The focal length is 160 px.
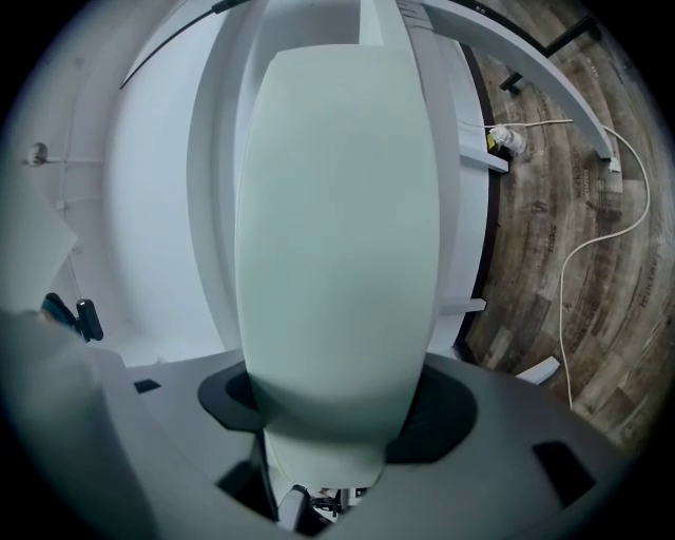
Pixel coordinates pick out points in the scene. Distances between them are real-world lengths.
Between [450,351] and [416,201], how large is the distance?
113.9 cm

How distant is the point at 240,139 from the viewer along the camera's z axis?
60.5 cm

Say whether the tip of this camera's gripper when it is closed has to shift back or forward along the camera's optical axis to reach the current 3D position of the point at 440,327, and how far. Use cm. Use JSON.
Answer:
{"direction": "forward", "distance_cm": 65.4}

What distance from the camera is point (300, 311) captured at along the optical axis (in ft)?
0.21

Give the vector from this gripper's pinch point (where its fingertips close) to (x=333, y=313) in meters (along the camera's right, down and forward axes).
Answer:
(0.006, -0.033, -0.043)

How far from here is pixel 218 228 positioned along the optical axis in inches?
28.40

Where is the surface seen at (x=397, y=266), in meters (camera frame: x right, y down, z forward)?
(0.024, 0.000, 0.062)

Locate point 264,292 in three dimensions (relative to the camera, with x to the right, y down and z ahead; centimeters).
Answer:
(-3.1, 1.1, 6.4)

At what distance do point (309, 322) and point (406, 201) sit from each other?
0.212 feet

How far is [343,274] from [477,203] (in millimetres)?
878

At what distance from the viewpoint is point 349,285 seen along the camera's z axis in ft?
0.21

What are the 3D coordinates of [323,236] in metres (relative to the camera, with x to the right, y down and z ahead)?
(-0.006, -0.011, 0.061)

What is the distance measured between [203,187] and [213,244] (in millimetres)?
289

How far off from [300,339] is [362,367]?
0.104 ft

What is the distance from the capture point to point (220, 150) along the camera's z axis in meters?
0.60

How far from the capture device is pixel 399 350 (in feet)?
0.21

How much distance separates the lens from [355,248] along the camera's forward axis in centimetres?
6.2

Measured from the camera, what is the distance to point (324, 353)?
6.6cm

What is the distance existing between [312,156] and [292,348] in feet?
0.28

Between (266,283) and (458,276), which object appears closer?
(266,283)

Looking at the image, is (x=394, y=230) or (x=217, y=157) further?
(x=217, y=157)

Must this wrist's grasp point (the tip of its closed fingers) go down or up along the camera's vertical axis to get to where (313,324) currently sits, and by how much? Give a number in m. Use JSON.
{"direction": "up", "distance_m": 0.028}

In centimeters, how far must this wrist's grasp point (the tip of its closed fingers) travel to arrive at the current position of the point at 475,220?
86.9

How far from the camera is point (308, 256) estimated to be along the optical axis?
62mm

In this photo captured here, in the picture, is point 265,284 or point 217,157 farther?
point 217,157
